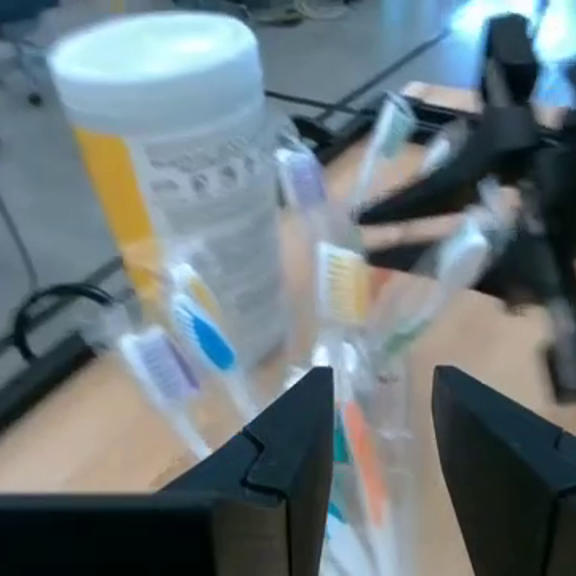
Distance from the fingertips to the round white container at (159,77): 8 in.
